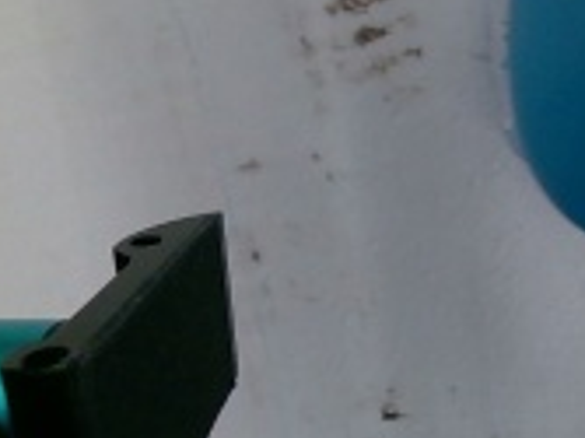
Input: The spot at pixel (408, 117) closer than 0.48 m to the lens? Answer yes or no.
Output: Yes.
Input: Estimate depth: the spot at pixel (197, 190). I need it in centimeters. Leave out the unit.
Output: 27.8
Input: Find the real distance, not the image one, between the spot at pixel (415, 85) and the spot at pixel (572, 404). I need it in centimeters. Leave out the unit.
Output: 12.8
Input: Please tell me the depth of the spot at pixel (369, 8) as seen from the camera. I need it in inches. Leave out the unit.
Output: 9.9
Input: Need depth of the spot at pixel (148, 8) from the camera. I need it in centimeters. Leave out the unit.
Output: 26.9
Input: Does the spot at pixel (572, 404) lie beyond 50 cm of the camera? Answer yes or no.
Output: No.
